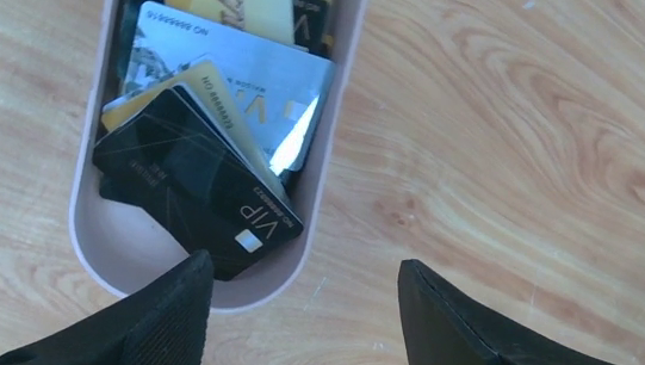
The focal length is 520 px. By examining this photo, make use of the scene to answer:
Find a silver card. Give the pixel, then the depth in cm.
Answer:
[258, 93], 23.3 cm

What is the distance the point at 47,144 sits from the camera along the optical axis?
0.23 m

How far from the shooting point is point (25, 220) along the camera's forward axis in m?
0.23

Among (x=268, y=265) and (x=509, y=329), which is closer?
(x=509, y=329)

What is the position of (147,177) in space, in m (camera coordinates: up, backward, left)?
(0.002, -0.229, 0.079)

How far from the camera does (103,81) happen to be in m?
0.21

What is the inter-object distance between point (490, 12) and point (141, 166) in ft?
0.67

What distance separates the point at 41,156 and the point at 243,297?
11.3 cm

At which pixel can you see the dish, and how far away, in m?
(121, 242), 0.240 m

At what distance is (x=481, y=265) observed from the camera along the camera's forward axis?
0.31 meters

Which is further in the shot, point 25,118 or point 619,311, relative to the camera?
point 619,311

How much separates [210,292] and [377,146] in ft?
0.53

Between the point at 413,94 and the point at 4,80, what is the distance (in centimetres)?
19.8

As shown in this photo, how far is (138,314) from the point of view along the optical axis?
98 mm

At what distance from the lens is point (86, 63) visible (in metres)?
0.23

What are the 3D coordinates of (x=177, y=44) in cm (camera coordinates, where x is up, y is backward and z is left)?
(5.8, -21.8, 6.2)

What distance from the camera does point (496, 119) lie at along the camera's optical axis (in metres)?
0.30

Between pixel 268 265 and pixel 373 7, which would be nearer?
pixel 268 265

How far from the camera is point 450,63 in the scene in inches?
11.28
